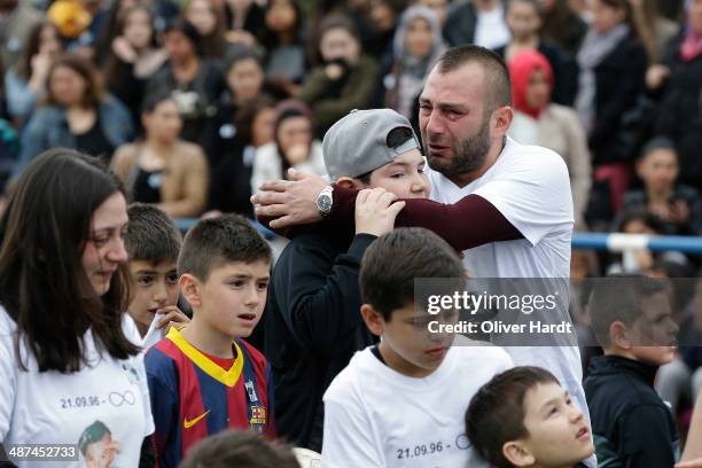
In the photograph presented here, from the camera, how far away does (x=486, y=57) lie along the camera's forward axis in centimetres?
1002

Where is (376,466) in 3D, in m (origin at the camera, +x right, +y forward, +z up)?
(0.07, 8.00, -0.67)

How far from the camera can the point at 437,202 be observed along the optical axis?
9.43m

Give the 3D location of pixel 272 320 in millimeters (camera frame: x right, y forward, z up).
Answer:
(-268, 9508, -295)

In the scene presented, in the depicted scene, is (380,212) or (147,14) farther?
(147,14)

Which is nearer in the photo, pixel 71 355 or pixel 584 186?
pixel 71 355

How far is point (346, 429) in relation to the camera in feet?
26.4

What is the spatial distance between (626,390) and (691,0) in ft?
34.4

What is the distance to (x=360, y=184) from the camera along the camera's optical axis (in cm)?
952

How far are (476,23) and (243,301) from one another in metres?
14.5

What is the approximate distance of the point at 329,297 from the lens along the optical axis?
8.73 meters

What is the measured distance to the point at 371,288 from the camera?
326 inches

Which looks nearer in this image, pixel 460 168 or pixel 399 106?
pixel 460 168

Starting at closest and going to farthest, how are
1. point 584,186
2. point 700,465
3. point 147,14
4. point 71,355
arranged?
point 71,355, point 700,465, point 584,186, point 147,14

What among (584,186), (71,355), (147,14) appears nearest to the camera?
(71,355)

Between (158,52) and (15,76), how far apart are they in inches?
99.7

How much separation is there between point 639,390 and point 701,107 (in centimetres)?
996

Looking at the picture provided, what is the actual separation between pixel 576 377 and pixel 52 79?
48.5ft

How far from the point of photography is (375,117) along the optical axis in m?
9.51

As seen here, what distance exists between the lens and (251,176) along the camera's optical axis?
22016mm

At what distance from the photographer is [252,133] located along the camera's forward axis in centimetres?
2264

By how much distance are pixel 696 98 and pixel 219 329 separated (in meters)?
11.6

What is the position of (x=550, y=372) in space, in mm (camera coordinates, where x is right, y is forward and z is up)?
(626, 8773, -435)
